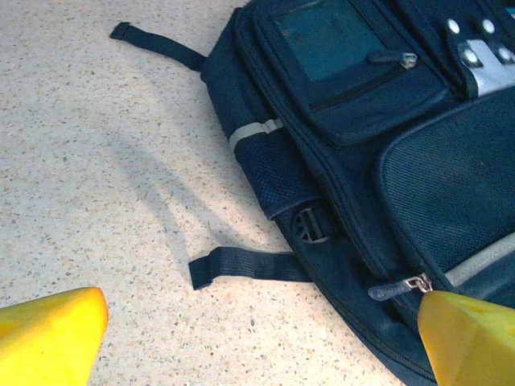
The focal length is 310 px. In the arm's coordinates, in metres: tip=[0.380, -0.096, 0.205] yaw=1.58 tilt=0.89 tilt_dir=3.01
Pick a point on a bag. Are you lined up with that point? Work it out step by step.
Bag: pixel (362, 161)
Spot straight below the gripper: (225, 319)
Error right in the image ≈ 0.097 m
Error up in the image ≈ 0.114 m
Image right, in the arm's axes = (cos(yaw), sin(yaw)) = (cos(1.58), sin(1.58)) = (-0.009, 1.000)
Image up, in the arm's axes = (-sin(yaw), cos(yaw)) = (-1.000, -0.009)
Move = error right * image right + error up * image up = 0.097 * (-0.009, 1.000) + 0.114 * (-1.000, -0.009) = (-0.115, 0.096) m
Target = tip + move = (0.380, -0.096) + (-0.115, 0.096) = (0.265, 0.000) m
Distance to move = sqrt((-0.115)^2 + 0.096^2) = 0.150 m
Lined up (within 0.02 m)? 0.150 >= 0.02, so no
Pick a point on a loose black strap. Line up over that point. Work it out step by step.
Loose black strap: pixel (241, 266)
Spot straight below the gripper: (225, 319)
Error right in the image ≈ 0.010 m
Error up in the image ≈ 0.042 m
Image right, in the arm's axes = (cos(yaw), sin(yaw)) = (cos(1.58), sin(1.58)) = (-0.009, 1.000)
Image up, in the arm's axes = (-sin(yaw), cos(yaw)) = (-1.000, -0.009)
Move = error right * image right + error up * image up = 0.010 * (-0.009, 1.000) + 0.042 * (-1.000, -0.009) = (-0.042, 0.010) m
Target = tip + move = (0.380, -0.096) + (-0.042, 0.010) = (0.338, -0.086) m
Distance to move = sqrt((-0.042)^2 + 0.010^2) = 0.043 m
Lined up before moving (within 0.02 m)? 0.043 >= 0.02, so no
